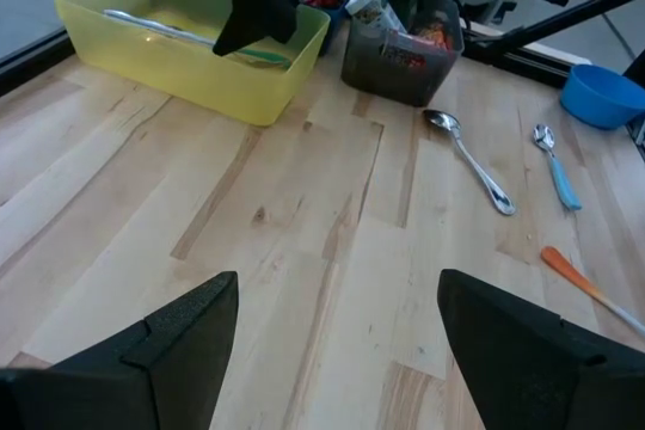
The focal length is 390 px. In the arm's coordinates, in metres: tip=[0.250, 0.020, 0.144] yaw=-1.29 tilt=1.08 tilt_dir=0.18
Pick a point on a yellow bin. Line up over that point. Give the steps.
Yellow bin: pixel (247, 91)
Going straight down, the gripper lands at: (271, 426)
Error right in the image ≈ -0.047 m
Error up in the image ≈ 0.288 m
Image right, in the arm's axes = (cos(yaw), sin(yaw)) = (cos(-1.29), sin(-1.29)) = (0.277, -0.961)
Image up, in the arm's axes = (-sin(yaw), cos(yaw)) = (0.961, 0.277)
Move = error right * image right + error up * image up = -0.047 * (0.277, -0.961) + 0.288 * (0.961, 0.277) = (0.264, 0.125) m
Goal = tip + move = (0.250, 0.020) + (0.264, 0.125) = (0.514, 0.145) m
Length of the move = sqrt(0.264^2 + 0.125^2) = 0.292 m
Lined up before moving (within 0.02 m)? 0.292 >= 0.02, so no
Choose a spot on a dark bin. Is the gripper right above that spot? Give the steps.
Dark bin: pixel (375, 73)
Going straight down, the gripper lands at: (271, 426)
Error right in the image ≈ 0.101 m
Error up in the image ≈ 0.399 m
Image right, in the arm's axes = (cos(yaw), sin(yaw)) = (cos(-1.29), sin(-1.29)) = (0.277, -0.961)
Image up, in the arm's axes = (-sin(yaw), cos(yaw)) = (0.961, 0.277)
Move = error right * image right + error up * image up = 0.101 * (0.277, -0.961) + 0.399 * (0.961, 0.277) = (0.411, 0.013) m
Goal = tip + move = (0.250, 0.020) + (0.411, 0.013) = (0.661, 0.033) m
Length of the move = sqrt(0.411^2 + 0.013^2) = 0.411 m
Lined up (within 0.02 m)? 0.411 >= 0.02, so no
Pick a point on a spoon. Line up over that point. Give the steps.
Spoon: pixel (436, 117)
Going straight down, the gripper lands at: (271, 426)
Error right in the image ≈ 0.182 m
Error up in the image ≈ 0.353 m
Image right, in the arm's axes = (cos(yaw), sin(yaw)) = (cos(-1.29), sin(-1.29)) = (0.277, -0.961)
Image up, in the arm's axes = (-sin(yaw), cos(yaw)) = (0.961, 0.277)
Move = error right * image right + error up * image up = 0.182 * (0.277, -0.961) + 0.353 * (0.961, 0.277) = (0.390, -0.077) m
Goal = tip + move = (0.250, 0.020) + (0.390, -0.077) = (0.640, -0.057) m
Length of the move = sqrt(0.390^2 + (-0.077)^2) = 0.398 m
Lined up before moving (within 0.02 m)? 0.398 >= 0.02, so no
